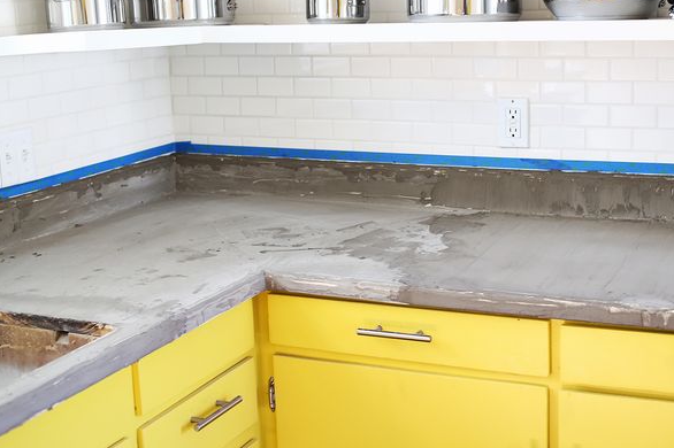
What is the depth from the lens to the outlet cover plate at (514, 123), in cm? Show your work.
Edges: (514, 98), (514, 147)
Physical span across the view ≈ 13.2 cm
Span in the image = 147 - 98 = 49 px
Focal length ≈ 1030 px
Depth = focal length * physical span / span in the image = 1030 * 13.2 / 49 = 277.5 cm
